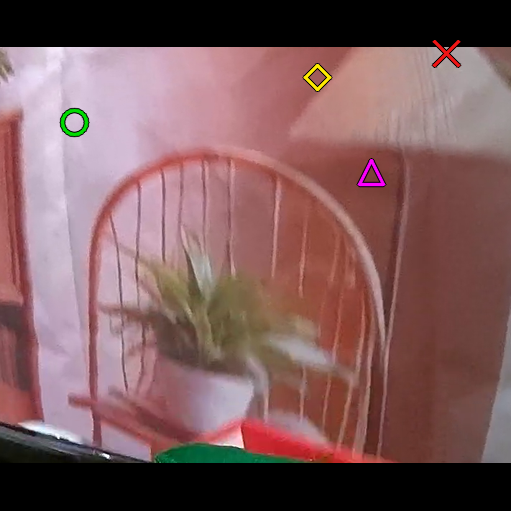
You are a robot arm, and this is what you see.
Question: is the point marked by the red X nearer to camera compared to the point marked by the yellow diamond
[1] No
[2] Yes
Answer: [2] Yes

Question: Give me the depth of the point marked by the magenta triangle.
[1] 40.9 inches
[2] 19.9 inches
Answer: [2] 19.9 inches

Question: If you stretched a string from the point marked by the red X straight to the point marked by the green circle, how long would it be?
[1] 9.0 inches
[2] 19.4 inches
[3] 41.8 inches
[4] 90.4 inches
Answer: [2] 19.4 inches

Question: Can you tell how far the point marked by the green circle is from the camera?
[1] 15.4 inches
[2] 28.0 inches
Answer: [2] 28.0 inches

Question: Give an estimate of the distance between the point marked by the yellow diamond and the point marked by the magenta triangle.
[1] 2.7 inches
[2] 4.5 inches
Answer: [2] 4.5 inches

